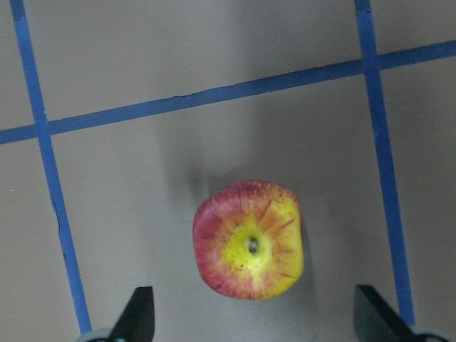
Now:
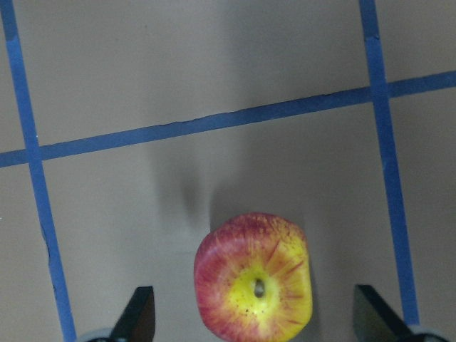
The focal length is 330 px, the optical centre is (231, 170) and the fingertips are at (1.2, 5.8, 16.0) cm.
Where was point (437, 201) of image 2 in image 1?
[426, 170]
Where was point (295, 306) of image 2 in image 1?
[286, 260]
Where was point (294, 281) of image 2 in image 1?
[285, 236]
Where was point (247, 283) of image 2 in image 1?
[242, 240]
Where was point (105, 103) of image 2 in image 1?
[110, 79]
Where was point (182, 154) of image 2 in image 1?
[182, 127]
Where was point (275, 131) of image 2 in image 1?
[272, 103]
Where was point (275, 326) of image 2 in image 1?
[268, 279]
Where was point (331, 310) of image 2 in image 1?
[325, 276]
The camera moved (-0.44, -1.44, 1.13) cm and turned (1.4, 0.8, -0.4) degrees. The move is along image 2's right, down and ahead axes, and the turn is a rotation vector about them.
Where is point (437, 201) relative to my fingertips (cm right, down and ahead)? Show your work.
Match in image 1: (426, 170)
Lens distortion: small
Corrected for the turn = (426, 170) rotated by (-1.4, -0.8, 0.4) degrees = (420, 179)
Shift in y = 179 - 201 = -22 px
Pixels from centre = 179 - 170 = 9 px
Depth = (focal length * move down - pixels from centre * move ahead) / shift = (330 * (-1.44) - 9 * 1.13) / (-22) = (-475.2 - 10.17) / (-22) = -485.37 / (-22) = 22.1 cm
Right of the camera = (x - centre x) * depth / focal length = (437 - 231) * 22.1 / 330 = 13.8 cm
Down from the camera = (y - centre y) * depth / focal length = (201 - 170) * 22.1 / 330 = 2.1 cm
Offset = (right, down, depth) - fingertips = (13.8, 2.1, 22.1) - (1.2, 5.8, 16.0) = (12.6, -3.7, 6.1) cm
Would closing now pinch that exact spot? no
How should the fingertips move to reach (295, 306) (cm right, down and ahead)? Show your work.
Match in image 1: (286, 260)
Lens distortion: small
Corrected for the turn = (286, 260) rotated by (-1.4, -0.8, 0.4) degrees = (281, 269)
Shift in y = 269 - 306 = -37 px
Pixels from centre = 269 - 170 = 99 px
Depth = (focal length * move down - pixels from centre * move ahead) / shift = (330 * (-1.44) - 99 * 1.13) / (-37) = (-475.2 - 111.87) / (-37) = -587.07 / (-37) = 15.9 cm
Right of the camera = (x - centre x) * depth / focal length = (295 - 231) * 15.9 / 330 = 3.1 cm
Down from the camera = (y - centre y) * depth / focal length = (306 - 170) * 15.9 / 330 = 6.6 cm
Offset = (right, down, depth) - fingertips = (3.1, 6.6, 15.9) - (1.2, 5.8, 16.0) = (1.9, 0.8, -0.1) cm
Would closing now pinch that exact spot? yes
